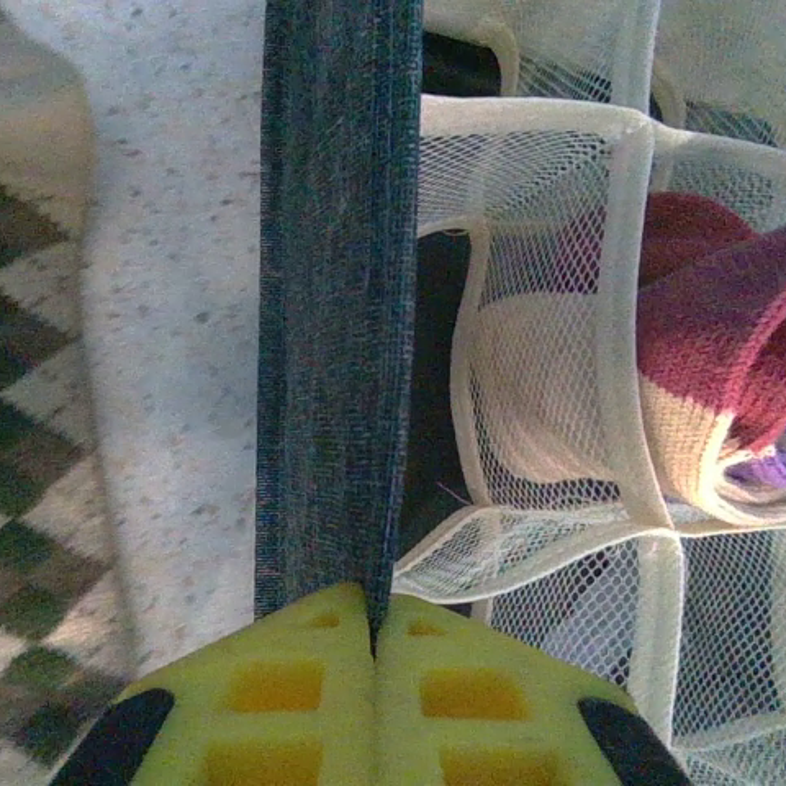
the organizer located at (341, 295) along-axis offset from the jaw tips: 0.03 m
